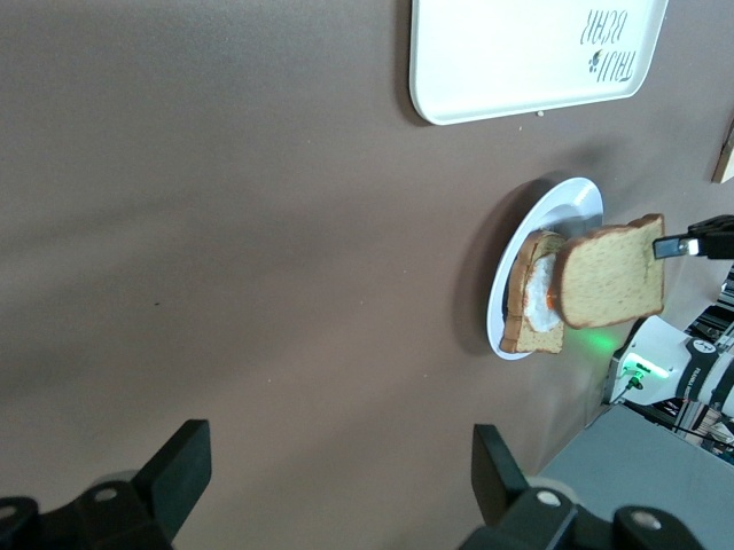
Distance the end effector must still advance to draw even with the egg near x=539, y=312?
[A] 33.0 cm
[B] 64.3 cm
[A]

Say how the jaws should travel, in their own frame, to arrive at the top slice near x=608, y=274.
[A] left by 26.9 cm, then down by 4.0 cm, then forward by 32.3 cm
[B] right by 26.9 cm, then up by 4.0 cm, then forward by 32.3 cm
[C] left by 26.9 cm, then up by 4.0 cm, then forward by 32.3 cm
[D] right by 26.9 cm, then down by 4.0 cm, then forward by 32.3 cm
[B]

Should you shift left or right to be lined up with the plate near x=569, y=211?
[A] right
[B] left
[A]

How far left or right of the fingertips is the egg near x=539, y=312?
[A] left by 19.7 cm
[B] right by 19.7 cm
[B]

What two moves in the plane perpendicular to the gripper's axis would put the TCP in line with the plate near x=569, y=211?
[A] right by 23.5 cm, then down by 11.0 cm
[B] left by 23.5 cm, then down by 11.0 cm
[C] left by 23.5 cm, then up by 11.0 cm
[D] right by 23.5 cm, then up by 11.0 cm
[D]

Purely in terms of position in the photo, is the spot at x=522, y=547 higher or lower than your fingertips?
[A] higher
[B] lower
[B]

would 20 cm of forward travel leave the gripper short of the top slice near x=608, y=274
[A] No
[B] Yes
[B]

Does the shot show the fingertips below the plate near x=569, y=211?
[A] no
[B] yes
[B]

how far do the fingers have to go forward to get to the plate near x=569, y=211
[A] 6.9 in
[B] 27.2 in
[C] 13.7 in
[C]

